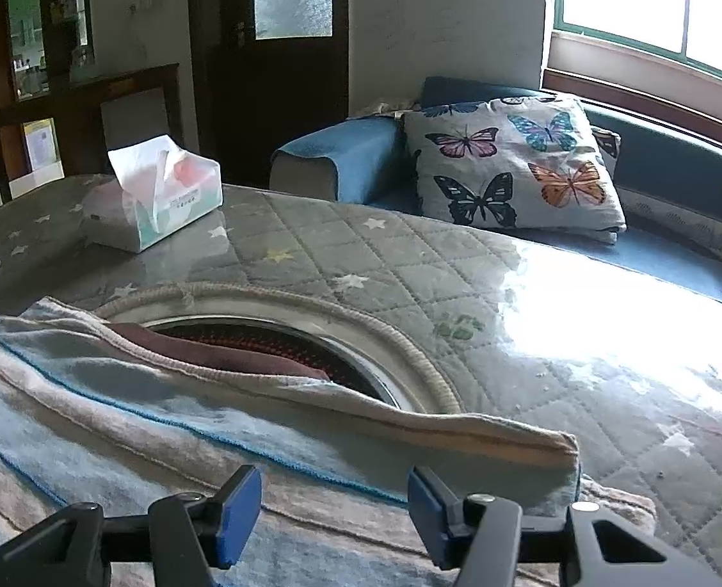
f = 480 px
farther target (pixel <605, 96>, the butterfly cushion at <513, 168>): pixel <605, 96>
lens-to-tissue box at <161, 200> distance (inches): 16.5
depth to the quilted grey table at <526, 328> (inches): 12.7
range to pixel <180, 61> (inches): 85.8
